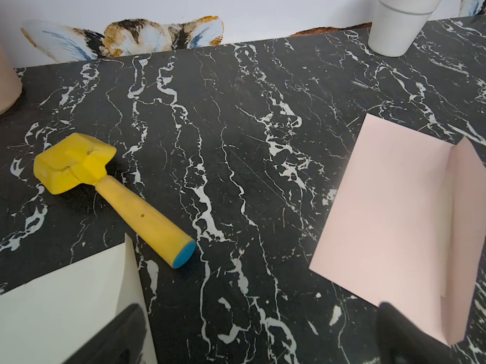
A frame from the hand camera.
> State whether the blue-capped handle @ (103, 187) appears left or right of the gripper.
Confirmed: left.
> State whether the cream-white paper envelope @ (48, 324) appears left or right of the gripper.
Confirmed: left.
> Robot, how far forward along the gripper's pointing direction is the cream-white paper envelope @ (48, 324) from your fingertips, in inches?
Still 1.9in.
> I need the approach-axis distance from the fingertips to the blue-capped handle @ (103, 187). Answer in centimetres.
Roughly 12.2cm.
